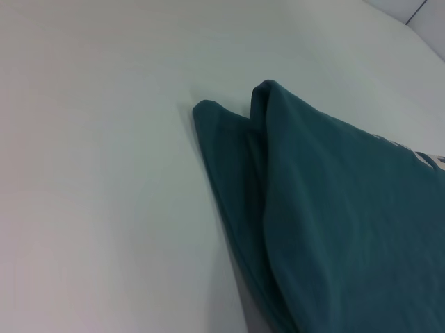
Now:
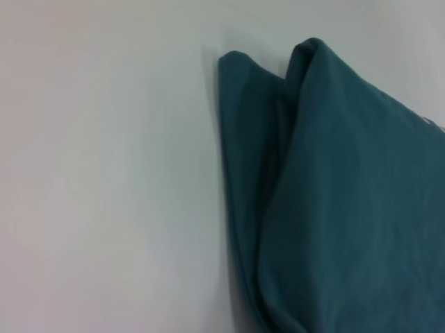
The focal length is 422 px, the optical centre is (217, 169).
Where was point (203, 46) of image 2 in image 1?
[177, 100]
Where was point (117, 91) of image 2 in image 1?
[114, 141]
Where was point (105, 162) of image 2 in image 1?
[114, 196]
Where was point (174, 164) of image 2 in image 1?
[171, 193]
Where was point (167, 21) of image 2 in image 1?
[143, 84]
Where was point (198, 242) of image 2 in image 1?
[204, 253]
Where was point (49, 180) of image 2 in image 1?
[71, 213]
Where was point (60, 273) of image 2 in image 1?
[93, 286]
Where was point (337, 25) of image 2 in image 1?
[284, 74]
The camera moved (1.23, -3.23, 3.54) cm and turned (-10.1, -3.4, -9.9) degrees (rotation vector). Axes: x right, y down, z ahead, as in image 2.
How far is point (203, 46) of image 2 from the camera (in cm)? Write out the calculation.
In image 1: (177, 100)
Lens distortion: small
Without the rotation = (177, 100) rotated by (10.1, 3.4, 9.9) degrees = (220, 17)
Parallax in y = 17 - 46 = -29 px
Pixels from centre = 17 - 169 = -152 px
Depth = (focal length × move down - pixels from centre × move ahead) / parallax = (422 × (-3.23) - (-152) × 3.54) / (-29) = (-1363.06 - (-538.08)) / (-29) = -824.98 / (-29) = 28.4 cm
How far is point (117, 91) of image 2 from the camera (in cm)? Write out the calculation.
In image 1: (114, 141)
Lens distortion: small
Without the rotation = (114, 141) rotated by (10.1, 3.4, 9.9) degrees = (150, 50)
Parallax in y = 50 - 91 = -41 px
Pixels from centre = 50 - 169 = -119 px
Depth = (focal length × move down - pixels from centre × move ahead) / parallax = (422 × (-3.23) - (-119) × 3.54) / (-41) = (-1363.06 - (-421.26)) / (-41) = -941.8 / (-41) = 23.0 cm
